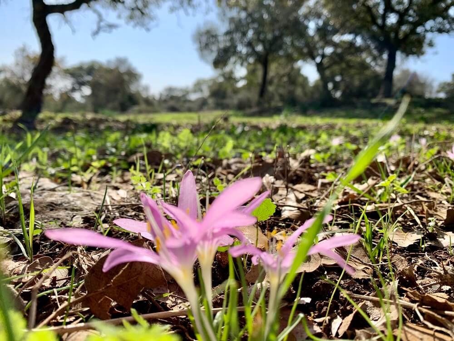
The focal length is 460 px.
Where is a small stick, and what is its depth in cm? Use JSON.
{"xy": [128, 319], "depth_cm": 24.3}
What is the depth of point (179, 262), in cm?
18.3
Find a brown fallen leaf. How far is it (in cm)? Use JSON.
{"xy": [119, 285], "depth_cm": 27.0}
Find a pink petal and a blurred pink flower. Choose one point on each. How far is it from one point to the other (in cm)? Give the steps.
Pink petal: at (86, 238), depth ~ 17.0 cm
Blurred pink flower: at (288, 254), depth ~ 20.3 cm
Gap in the image plane ~ 8.0 cm
Depth gap = 20.3 - 17.0 = 3.3 cm
Straight-line distance = sqrt(gap in the image plane**2 + depth gap**2) = sqrt(8.0**2 + 3.3**2) = 8.7 cm
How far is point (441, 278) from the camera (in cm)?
29.2
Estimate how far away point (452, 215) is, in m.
0.40
